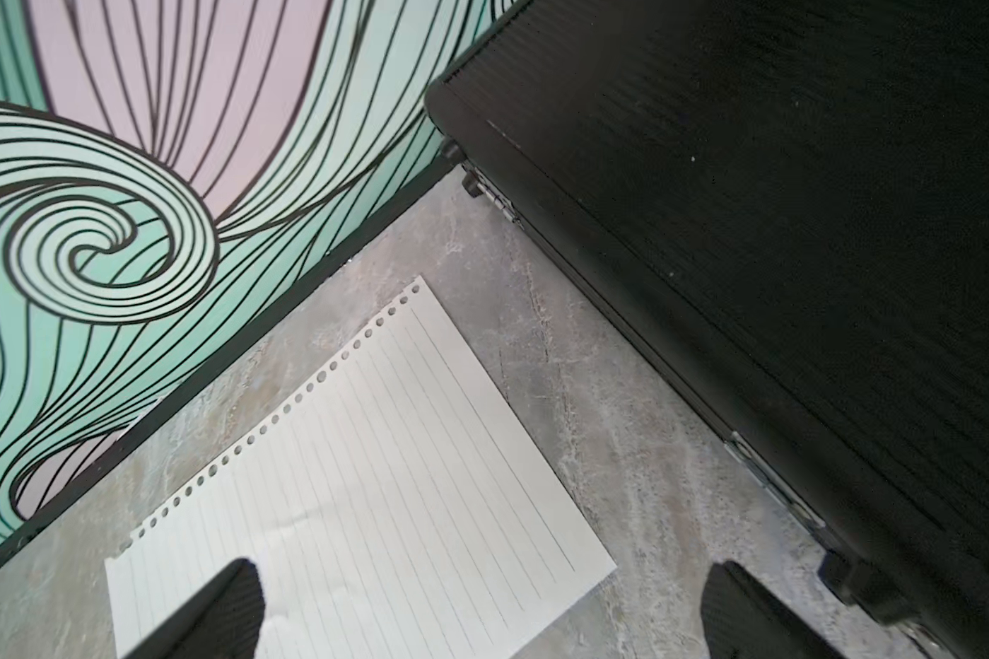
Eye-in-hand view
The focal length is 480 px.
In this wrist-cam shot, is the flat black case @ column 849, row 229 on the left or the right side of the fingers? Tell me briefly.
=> Right.
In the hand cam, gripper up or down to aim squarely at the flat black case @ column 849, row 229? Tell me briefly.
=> Should be up.
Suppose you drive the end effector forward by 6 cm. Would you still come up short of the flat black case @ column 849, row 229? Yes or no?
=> Yes
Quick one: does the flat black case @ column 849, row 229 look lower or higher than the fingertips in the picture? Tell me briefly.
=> In the picture, the flat black case @ column 849, row 229 appears higher than the fingertips.
